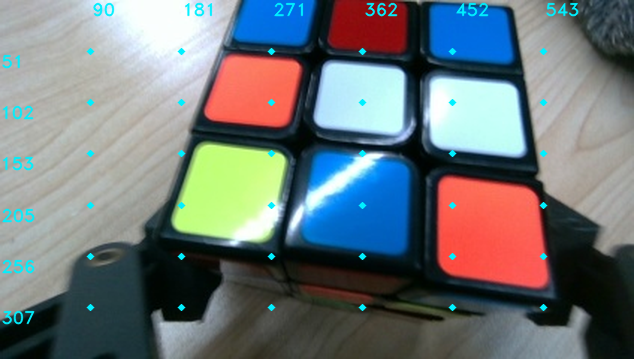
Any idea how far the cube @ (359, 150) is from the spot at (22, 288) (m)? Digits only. 0.110
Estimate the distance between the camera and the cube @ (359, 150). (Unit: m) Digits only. 0.060
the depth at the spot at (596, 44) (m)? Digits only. 0.134
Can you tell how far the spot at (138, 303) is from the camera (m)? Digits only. 0.052
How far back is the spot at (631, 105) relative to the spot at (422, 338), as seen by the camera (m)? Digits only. 0.032
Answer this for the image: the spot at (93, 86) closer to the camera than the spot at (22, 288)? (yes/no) No.
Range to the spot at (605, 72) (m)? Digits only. 0.130
